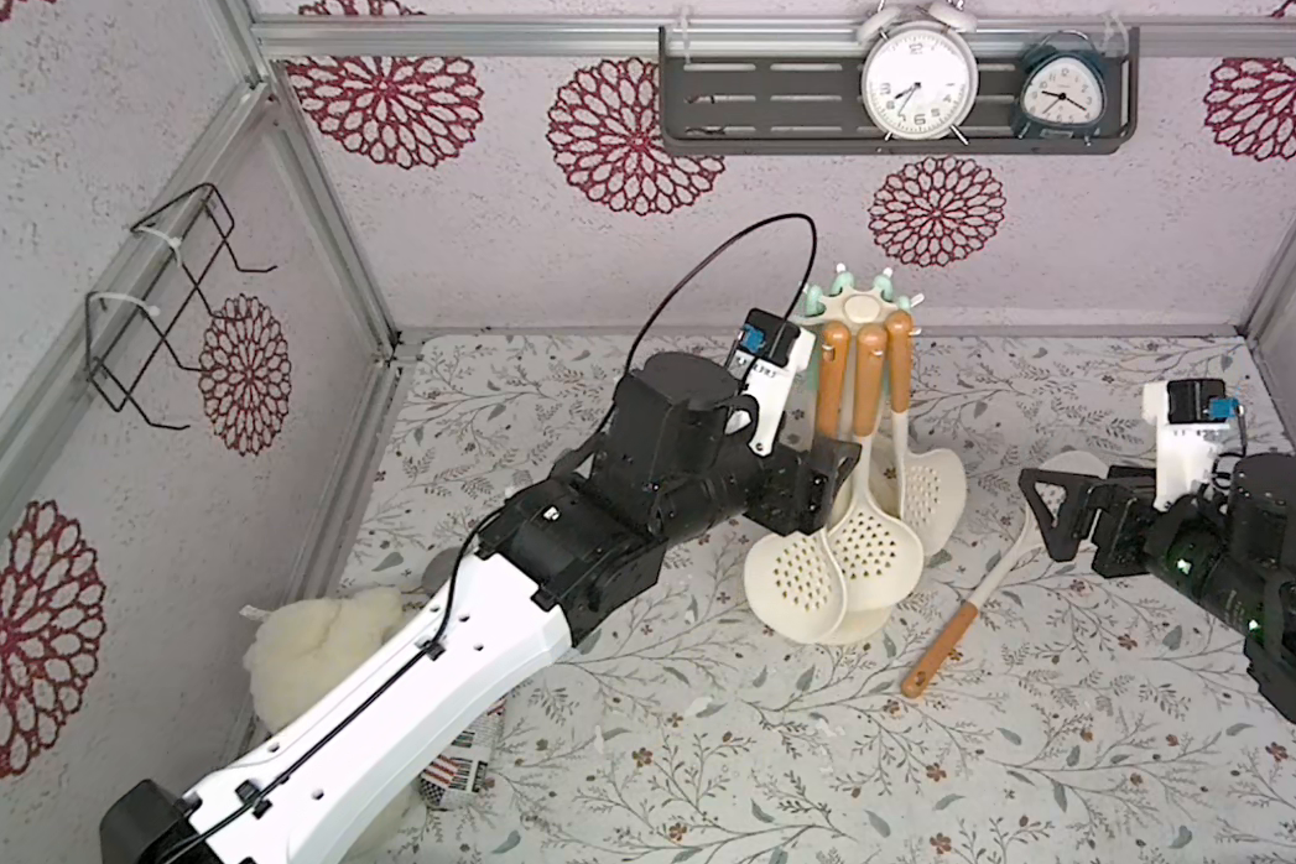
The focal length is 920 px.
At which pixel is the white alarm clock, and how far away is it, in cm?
(921, 73), 88.9 cm
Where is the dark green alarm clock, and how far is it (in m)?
(1065, 93), 0.915 m
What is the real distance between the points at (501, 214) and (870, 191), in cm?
45.4
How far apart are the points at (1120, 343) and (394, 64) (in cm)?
94.7
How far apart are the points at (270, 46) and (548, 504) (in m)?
0.715
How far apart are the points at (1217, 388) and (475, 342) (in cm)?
93.5
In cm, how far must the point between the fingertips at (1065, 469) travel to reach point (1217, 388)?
14.2
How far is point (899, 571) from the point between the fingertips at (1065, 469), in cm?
21.8
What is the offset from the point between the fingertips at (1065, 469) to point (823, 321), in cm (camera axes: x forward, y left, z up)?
-4.8, 19.5, 11.3
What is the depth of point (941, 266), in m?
1.217
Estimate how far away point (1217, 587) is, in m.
0.590
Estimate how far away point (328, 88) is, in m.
1.007
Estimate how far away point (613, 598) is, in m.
0.517
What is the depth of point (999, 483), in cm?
109.0
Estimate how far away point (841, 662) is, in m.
0.940
